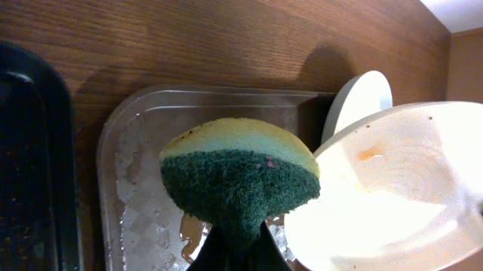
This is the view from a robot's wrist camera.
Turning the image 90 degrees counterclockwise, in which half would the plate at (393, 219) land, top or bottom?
Top
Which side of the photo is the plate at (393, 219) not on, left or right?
Left
